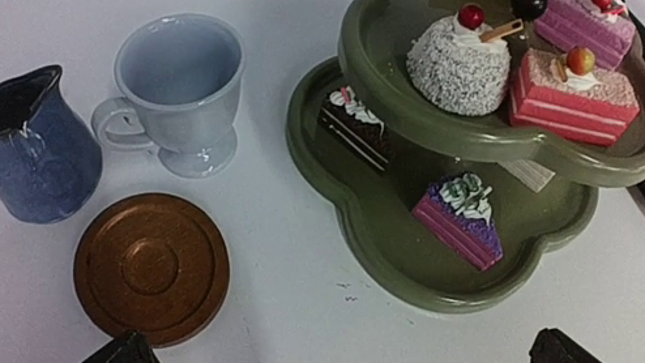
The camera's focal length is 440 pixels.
**Using only one horizontal arrow key, which one, left or right, walks a crosshair from the white cup located at <179, 67> onto the dark-blue cup located at <39, 153>?**
Left

**Would the brown saucer located at <153, 264> get closer to the centre if the camera's view shifted right?**
No

**Sliding the dark-blue cup located at <39, 153> straight sideways in the image until it meets the white cup located at <179, 67>, which direction would it travel: left or right?**
Right

**Facing the same way as the lens, would the brown saucer located at <153, 264> be off to your right or left?**
Left

